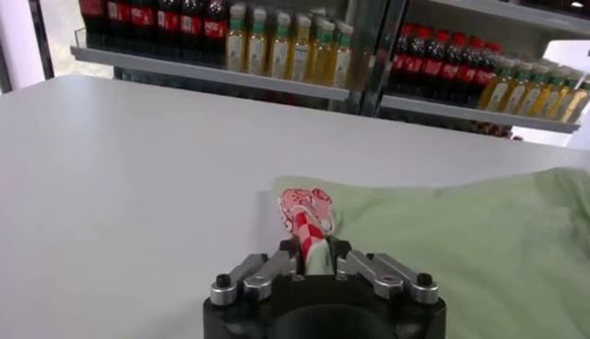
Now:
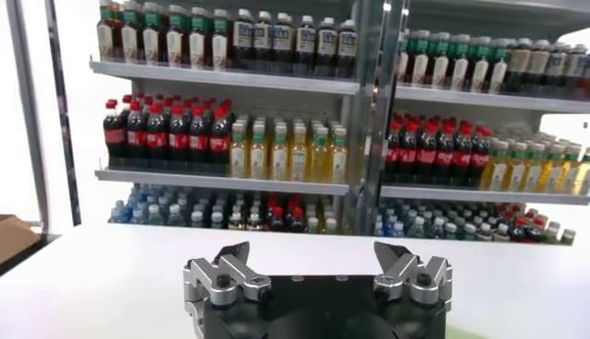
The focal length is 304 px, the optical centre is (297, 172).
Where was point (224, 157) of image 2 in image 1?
[219, 45]
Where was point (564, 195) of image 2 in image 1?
[553, 122]
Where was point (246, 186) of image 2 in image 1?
[241, 81]
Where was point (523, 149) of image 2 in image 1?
[527, 70]
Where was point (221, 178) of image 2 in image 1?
[215, 69]
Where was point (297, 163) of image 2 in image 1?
[298, 61]
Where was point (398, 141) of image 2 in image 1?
[406, 47]
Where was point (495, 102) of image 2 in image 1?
[513, 13]
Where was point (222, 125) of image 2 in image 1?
[219, 8]
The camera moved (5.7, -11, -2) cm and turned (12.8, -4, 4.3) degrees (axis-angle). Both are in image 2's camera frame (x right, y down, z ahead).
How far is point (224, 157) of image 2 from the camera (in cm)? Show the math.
Match in image 1: (219, 45)
Lens distortion: small
With the camera's turn undone = (219, 45) rotated by (-12.8, 4, -4.3) degrees = (239, 125)
Disparity in y = 125 − 157 = -32 px
Pixels from centre = 125 − 172 = -47 px
Depth = (focal length × move down − pixels from centre × move ahead) ÷ disparity = (304 × (-11) − (-47) × (-2)) ÷ (-32) = (-3344 − 94) ÷ (-32) = -3438 ÷ (-32) = 107.4 cm
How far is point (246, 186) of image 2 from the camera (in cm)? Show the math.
Match in image 1: (241, 81)
Lens distortion: small
With the camera's turn undone = (241, 81) rotated by (-12.8, 4, -4.3) degrees = (261, 155)
Disparity in y = 155 − 186 = -31 px
Pixels from centre = 155 − 172 = -17 px
Depth = (focal length × move down − pixels from centre × move ahead) ÷ disparity = (304 × (-11) − (-17) × (-2)) ÷ (-31) = (-3344 − 34) ÷ (-31) = -3378 ÷ (-31) = 109.0 cm
